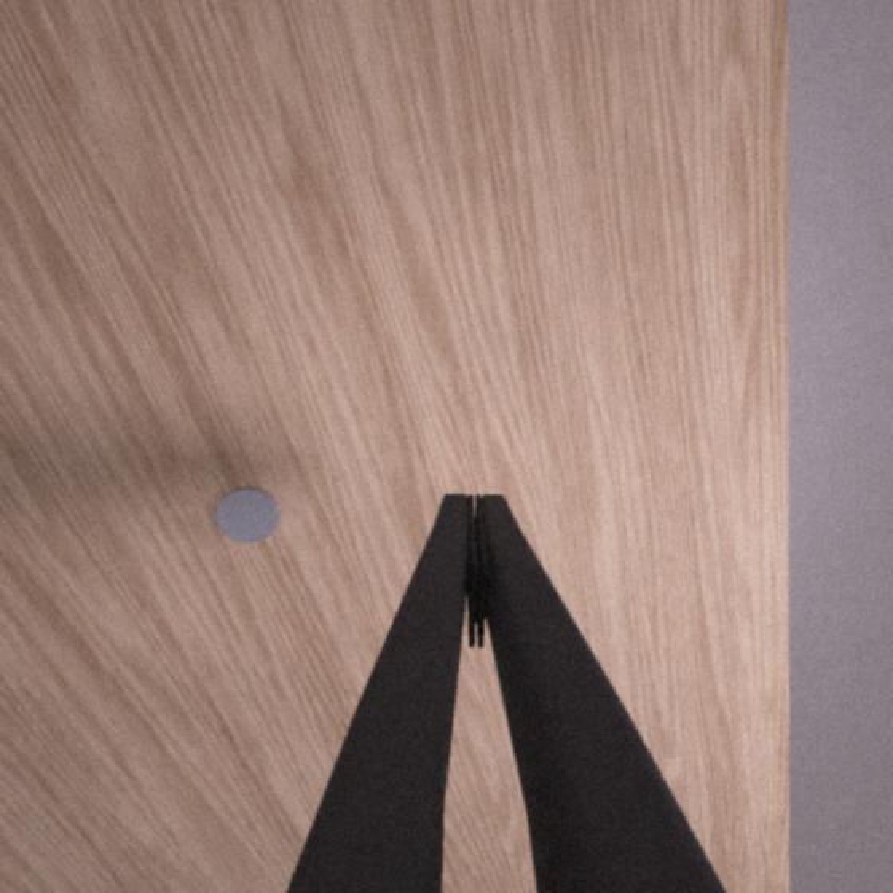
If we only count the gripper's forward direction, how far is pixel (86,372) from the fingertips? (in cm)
2.7 cm

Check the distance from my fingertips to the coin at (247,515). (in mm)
91 mm

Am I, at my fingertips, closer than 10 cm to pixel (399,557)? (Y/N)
Y

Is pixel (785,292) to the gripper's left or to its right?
right

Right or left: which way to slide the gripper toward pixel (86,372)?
left

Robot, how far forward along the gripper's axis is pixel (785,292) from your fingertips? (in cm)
10.1 cm

